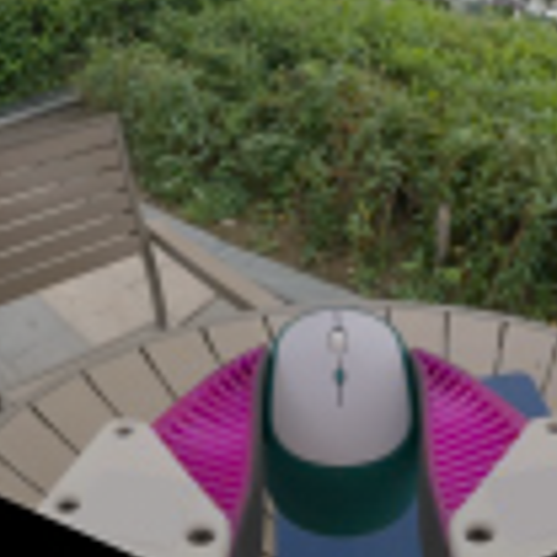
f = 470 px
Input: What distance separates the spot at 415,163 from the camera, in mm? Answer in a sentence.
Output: Looking through the camera, the spot at 415,163 is about 1592 millimetres away.
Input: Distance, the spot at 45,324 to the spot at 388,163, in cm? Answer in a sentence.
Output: The segment joining the spot at 45,324 and the spot at 388,163 has a length of 139.2 centimetres.
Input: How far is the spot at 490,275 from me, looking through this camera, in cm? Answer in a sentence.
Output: From where the picture was taken, the spot at 490,275 is about 148.4 centimetres away.
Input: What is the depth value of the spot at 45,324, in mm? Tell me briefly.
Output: The depth of the spot at 45,324 is 1563 millimetres.
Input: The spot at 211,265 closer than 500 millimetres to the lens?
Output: no
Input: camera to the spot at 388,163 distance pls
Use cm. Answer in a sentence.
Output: Looking through the camera, the spot at 388,163 is about 162.0 centimetres away.
